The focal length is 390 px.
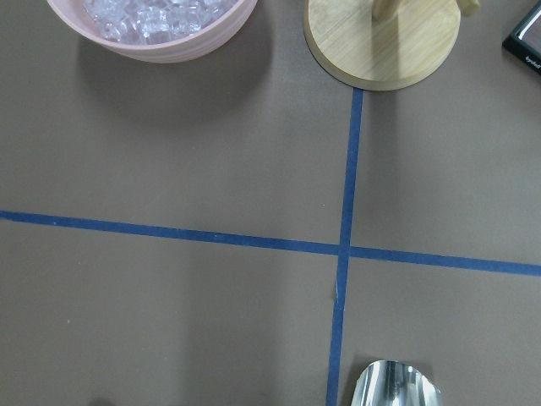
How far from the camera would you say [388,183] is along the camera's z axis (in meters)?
0.372

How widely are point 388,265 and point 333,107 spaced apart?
0.160 m

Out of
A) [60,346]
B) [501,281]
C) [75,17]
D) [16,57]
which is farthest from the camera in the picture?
[16,57]

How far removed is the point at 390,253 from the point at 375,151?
0.320 ft

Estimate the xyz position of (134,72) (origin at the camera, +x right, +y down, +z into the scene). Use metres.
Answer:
(-0.141, -0.133, 0.403)

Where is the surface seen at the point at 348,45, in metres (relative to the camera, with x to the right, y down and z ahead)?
(0.074, -0.151, 0.376)

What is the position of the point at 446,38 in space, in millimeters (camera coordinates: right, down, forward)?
(166, -155, 370)

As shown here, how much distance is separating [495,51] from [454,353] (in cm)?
28.8

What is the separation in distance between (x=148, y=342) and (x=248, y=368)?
0.098m

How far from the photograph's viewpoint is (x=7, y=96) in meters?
0.411

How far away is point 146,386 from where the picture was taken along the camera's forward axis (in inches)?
14.54

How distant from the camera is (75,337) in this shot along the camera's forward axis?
0.379 m

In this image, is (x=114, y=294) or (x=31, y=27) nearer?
(x=114, y=294)

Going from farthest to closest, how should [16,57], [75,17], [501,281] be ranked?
[16,57], [501,281], [75,17]

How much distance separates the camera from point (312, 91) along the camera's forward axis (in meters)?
0.387

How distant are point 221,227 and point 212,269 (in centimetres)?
4.1

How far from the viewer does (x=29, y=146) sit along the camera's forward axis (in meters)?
0.403

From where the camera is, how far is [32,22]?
418mm

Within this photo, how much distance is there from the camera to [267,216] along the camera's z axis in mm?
377

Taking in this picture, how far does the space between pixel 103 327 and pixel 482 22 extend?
474 mm

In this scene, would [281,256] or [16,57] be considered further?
[16,57]

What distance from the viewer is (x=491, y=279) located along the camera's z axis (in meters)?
0.356

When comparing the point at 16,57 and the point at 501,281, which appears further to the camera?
the point at 16,57
